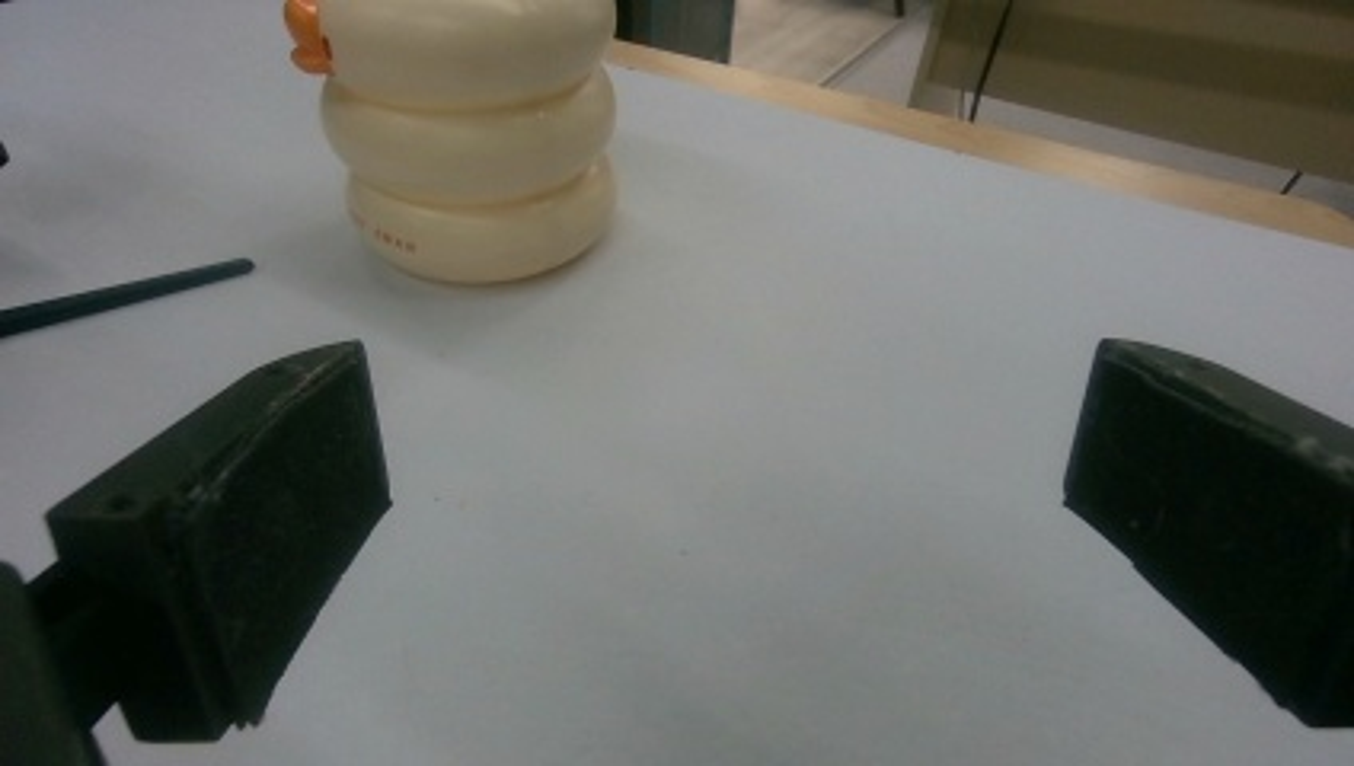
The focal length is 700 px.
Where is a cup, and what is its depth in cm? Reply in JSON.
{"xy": [471, 145], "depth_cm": 21.7}
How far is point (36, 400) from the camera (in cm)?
20.7
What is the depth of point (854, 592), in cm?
17.0
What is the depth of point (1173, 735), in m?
0.147
